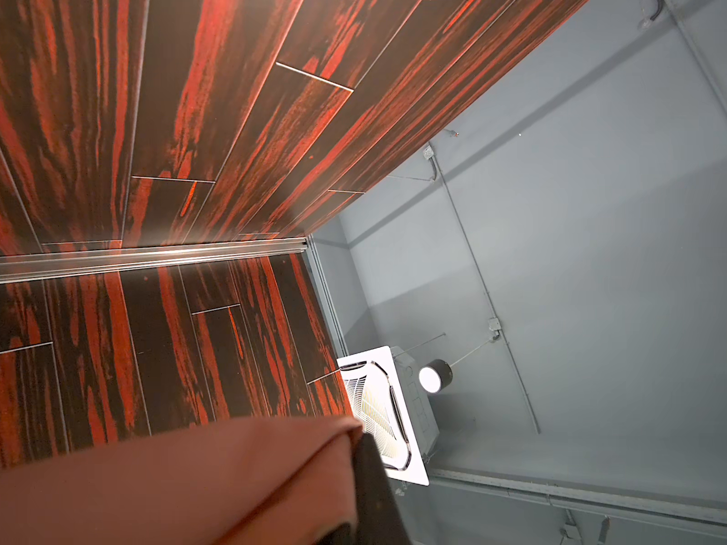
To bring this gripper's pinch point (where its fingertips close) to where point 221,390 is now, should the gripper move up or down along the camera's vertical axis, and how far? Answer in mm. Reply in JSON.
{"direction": "down", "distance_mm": 190}

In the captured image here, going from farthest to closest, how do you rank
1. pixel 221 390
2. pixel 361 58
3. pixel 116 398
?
1. pixel 221 390
2. pixel 116 398
3. pixel 361 58

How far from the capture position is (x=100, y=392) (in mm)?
526

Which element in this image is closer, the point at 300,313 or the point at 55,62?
the point at 55,62

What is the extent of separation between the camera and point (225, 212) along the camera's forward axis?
0.587 m

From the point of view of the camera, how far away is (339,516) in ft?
0.215

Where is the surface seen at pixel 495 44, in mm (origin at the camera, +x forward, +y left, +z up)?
(409, -170, 276)

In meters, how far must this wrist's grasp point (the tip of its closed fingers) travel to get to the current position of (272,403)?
0.696

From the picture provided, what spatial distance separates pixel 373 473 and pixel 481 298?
9.216ft

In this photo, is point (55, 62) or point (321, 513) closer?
point (321, 513)

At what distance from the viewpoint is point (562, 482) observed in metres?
2.042

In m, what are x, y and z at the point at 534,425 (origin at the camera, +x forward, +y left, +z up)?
(2.540, -1.384, -1.163)

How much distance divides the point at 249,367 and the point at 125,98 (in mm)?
556

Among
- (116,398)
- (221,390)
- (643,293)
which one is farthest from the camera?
(643,293)

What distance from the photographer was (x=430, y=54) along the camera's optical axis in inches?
15.08

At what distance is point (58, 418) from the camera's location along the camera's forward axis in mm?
483

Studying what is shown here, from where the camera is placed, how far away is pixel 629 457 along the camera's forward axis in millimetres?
2073

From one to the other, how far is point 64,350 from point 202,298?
0.248 meters

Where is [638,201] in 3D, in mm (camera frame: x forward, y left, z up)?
(1960, -1674, 405)

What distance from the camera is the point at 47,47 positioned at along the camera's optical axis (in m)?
0.235

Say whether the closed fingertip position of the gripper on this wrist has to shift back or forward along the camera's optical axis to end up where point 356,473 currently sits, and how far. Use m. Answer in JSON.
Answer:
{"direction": "back", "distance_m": 0.017}

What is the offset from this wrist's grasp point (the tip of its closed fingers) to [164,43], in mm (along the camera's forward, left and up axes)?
(170, 169, 240)

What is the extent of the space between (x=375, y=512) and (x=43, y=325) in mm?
718

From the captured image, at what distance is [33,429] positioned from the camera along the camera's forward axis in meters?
0.461

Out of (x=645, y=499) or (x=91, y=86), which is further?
(x=645, y=499)

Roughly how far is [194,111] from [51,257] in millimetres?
436
